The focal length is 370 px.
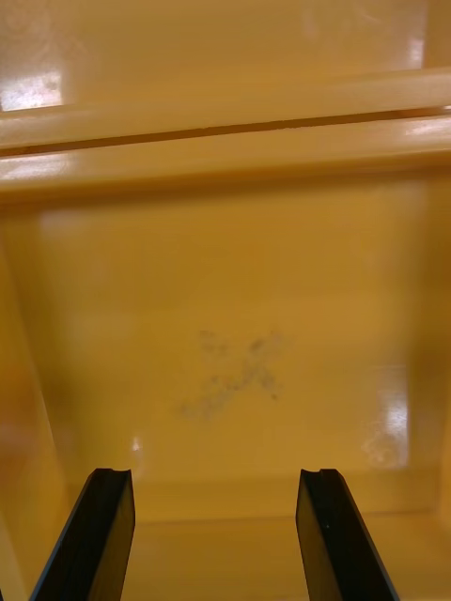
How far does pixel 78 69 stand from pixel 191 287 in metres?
0.144

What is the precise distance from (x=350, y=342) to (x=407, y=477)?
12.9 centimetres

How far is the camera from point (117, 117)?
0.529 feet

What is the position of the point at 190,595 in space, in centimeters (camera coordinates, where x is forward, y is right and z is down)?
(25.6, -1.9, 20.7)

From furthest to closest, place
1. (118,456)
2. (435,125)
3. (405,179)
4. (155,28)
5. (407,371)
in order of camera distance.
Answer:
(118,456), (407,371), (405,179), (155,28), (435,125)

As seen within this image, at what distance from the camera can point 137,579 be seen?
10.45 inches

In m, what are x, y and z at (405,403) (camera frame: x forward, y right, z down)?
(0.270, 0.138, 0.076)

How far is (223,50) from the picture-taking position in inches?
8.21

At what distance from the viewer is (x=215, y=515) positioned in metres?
0.302

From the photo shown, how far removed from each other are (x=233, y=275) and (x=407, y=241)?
0.114 metres

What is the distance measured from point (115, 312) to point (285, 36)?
7.73 inches

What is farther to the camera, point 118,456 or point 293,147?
point 118,456

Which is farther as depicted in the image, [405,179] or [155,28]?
[405,179]

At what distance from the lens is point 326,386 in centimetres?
26.7

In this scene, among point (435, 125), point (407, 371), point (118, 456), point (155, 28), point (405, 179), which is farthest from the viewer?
point (118, 456)

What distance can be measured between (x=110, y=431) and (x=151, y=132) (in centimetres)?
21.6

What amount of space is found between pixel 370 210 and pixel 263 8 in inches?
5.12

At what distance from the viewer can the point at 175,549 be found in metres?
0.286

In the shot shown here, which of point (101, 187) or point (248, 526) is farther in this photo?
point (248, 526)

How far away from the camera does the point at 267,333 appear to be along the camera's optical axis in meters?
0.256

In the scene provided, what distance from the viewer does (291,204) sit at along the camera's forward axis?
231 millimetres

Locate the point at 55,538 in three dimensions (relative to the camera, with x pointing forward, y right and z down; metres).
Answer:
(0.282, -0.124, 0.184)

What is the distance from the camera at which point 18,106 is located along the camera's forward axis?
21.8cm
